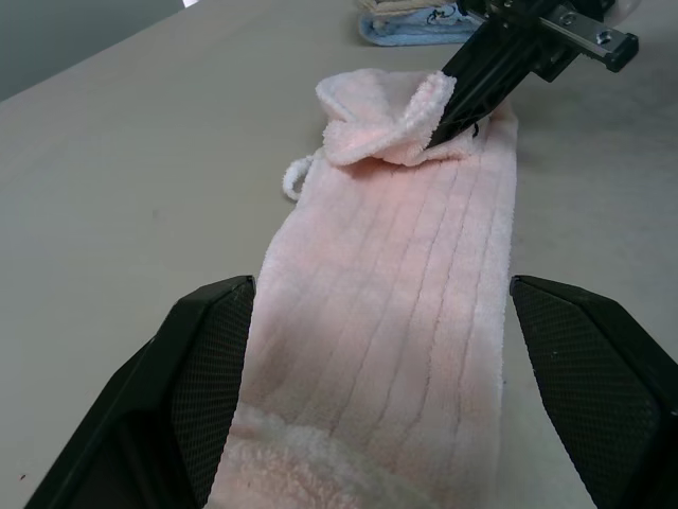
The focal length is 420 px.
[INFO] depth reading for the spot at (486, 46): 0.227 metres
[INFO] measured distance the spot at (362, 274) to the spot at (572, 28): 0.150 metres
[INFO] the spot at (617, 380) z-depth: 0.066 metres
